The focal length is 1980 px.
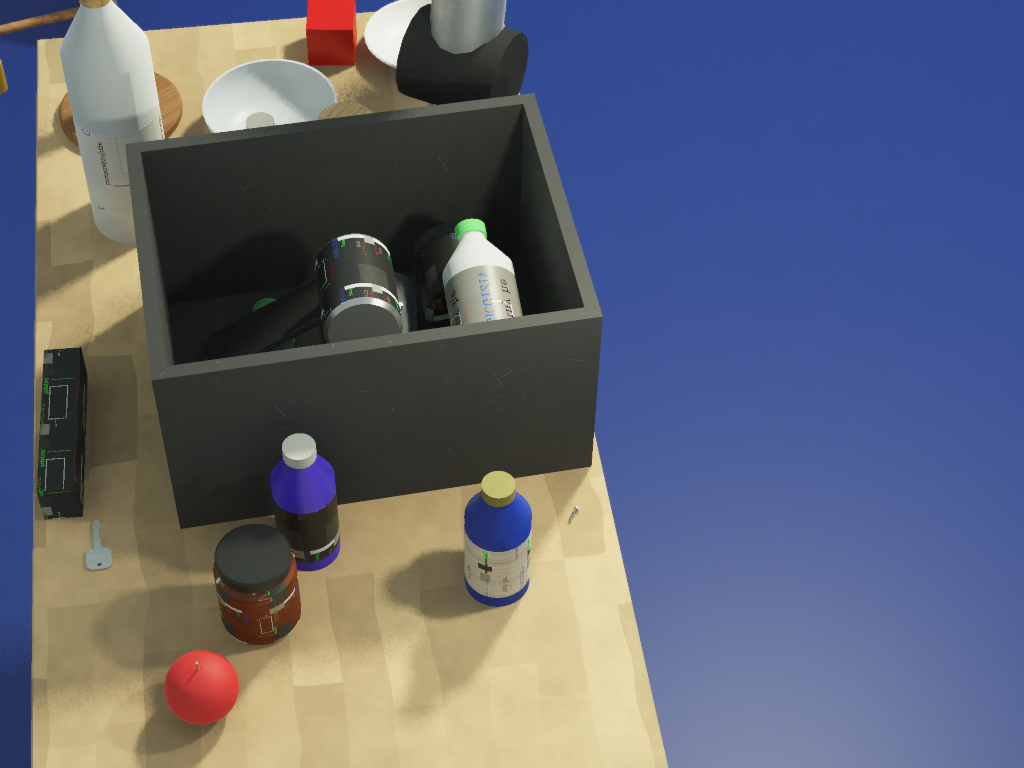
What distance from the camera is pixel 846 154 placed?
3566mm

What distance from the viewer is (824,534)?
3029 mm

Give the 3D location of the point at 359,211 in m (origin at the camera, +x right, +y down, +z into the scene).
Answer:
(-0.155, -0.175, 2.011)

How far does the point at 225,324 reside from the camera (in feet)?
6.700

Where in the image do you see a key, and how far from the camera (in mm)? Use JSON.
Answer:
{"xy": [98, 553], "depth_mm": 1857}

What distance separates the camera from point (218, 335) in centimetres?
200.0

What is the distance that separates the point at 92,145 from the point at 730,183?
170.9cm

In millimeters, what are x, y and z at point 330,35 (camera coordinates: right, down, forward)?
(-208, -399, 2270)

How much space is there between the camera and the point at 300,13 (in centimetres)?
379.3

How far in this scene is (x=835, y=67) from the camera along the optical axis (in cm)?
371.6

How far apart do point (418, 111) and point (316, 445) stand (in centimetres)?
35.2

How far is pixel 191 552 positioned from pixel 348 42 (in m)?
0.699

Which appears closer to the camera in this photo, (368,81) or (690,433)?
(368,81)

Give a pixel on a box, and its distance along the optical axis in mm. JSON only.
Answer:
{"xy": [62, 434], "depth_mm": 1894}

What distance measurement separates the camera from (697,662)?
113.37 inches

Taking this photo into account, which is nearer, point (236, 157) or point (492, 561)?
point (492, 561)

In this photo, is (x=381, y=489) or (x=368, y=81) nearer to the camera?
(x=381, y=489)

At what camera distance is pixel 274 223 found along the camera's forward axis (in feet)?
6.562

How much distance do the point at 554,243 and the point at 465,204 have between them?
18.4 centimetres
